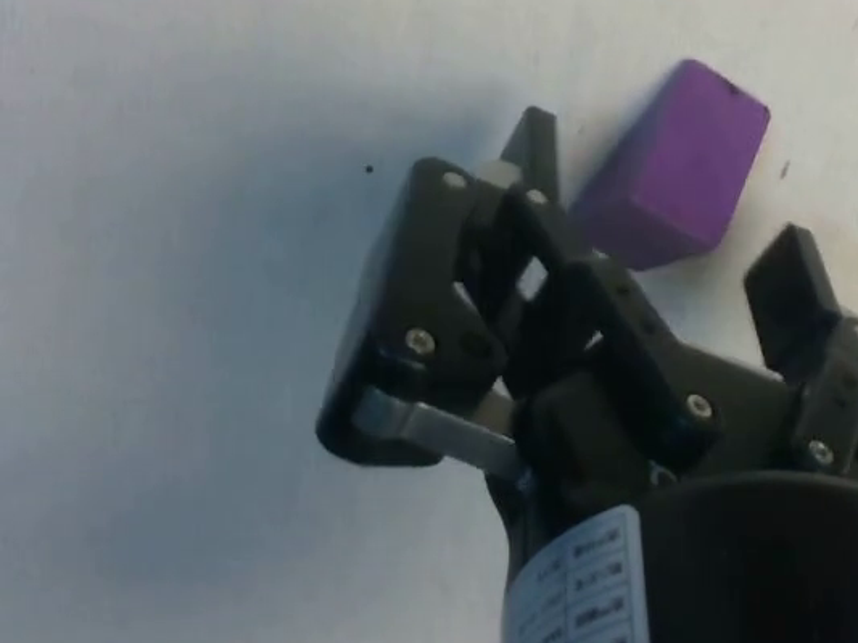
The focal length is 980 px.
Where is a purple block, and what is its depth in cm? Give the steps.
Location: (660, 202)
Endpoints: (624, 139), (732, 211)
Size in the image = sqrt((732 - 624)^2 + (211 - 139)^2) = 130 px
Real size ≈ 3.3 cm
Depth = focal length * real size / size in the image = 980 * 3.3 / 130 = 24.9 cm
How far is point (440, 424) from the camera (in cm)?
14.6
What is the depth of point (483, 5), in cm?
23.4
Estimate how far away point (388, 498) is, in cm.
33.4
